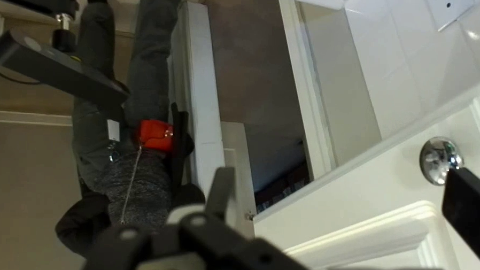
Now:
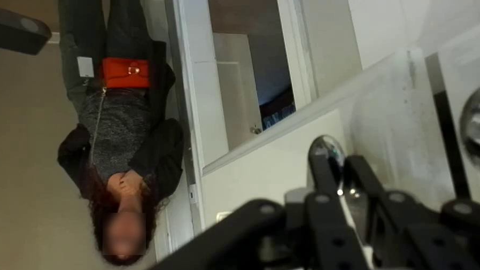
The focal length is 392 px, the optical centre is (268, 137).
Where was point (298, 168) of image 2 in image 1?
[379, 187]
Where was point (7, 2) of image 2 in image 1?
[22, 86]
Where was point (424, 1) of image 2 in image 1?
[437, 81]
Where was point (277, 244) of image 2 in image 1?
on the gripper
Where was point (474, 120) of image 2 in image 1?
out of view
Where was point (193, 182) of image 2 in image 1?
hidden
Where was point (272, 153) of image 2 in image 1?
[345, 183]
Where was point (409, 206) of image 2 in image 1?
on the gripper
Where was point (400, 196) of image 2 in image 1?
on the gripper
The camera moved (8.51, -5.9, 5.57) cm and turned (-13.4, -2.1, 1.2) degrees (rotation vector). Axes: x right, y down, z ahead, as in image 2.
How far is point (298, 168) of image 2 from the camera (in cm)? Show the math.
Same point in image 1: (379, 187)
Lens distortion: small
Corrected for the turn = (379, 187) rotated by (13.4, 2.1, -1.2) degrees = (395, 92)
Parallax in x = 395 - 298 = 97 px
Pixels from centre = 395 - 268 = 127 px
Depth = (focal length * move right - pixels from centre * move ahead) / parallax = (392 * 8.51 - 127 * 5.57) / 97 = (3335.92 - 707.39) / 97 = 2628.53 / 97 = 27.1 cm
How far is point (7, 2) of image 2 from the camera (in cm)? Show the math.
Same point in image 1: (22, 86)
Lens distortion: small
Corrected for the turn = (22, 86) rotated by (13.4, 2.1, -1.2) degrees = (26, -4)
Parallax in x = 26 - 7 = 19 px
Pixels from centre = 26 - 268 = -242 px
Depth = (focal length * move right - pixels from centre * move ahead) / parallax = (392 * 8.51 - (-242) * 5.57) / 19 = (3335.92 - (-1347.94)) / 19 = 4683.86 / 19 = 246.5 cm
